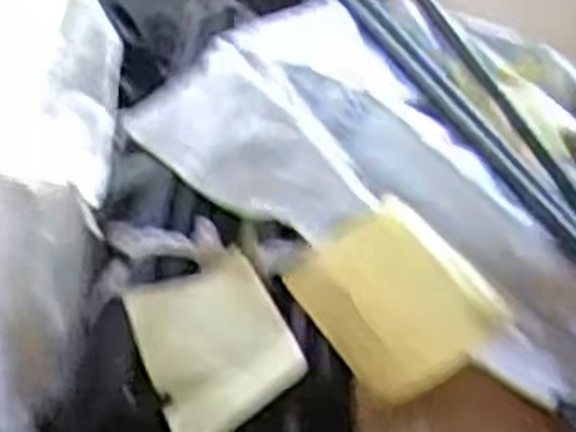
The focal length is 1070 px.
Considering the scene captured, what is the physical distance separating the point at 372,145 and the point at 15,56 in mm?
347

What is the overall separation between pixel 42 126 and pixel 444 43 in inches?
18.63

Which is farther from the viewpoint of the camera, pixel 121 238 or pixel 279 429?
pixel 121 238

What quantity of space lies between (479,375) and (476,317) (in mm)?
54

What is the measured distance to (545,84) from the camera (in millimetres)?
1139

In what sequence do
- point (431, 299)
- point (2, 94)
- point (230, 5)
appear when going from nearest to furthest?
point (431, 299)
point (2, 94)
point (230, 5)

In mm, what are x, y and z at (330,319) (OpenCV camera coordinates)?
(37, 88, 914)

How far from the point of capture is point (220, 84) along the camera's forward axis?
0.937 meters

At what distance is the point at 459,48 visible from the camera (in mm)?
1196

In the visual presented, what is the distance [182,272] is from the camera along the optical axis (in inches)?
45.12

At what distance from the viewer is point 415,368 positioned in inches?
34.68

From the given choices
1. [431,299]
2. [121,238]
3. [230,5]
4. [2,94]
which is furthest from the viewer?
[230,5]

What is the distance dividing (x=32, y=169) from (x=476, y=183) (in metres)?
0.403

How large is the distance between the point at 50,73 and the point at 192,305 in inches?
10.45

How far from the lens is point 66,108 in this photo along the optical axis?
99.1cm

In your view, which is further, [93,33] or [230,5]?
[230,5]

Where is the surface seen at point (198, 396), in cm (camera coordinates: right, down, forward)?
(-8.2, 16.7, 99.1)

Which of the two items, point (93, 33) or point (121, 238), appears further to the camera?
point (121, 238)

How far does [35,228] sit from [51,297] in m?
0.117

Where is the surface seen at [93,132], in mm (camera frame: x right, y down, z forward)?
(-180, -77, 982)

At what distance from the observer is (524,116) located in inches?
43.26

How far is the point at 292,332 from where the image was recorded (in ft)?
3.405

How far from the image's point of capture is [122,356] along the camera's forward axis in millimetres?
1054
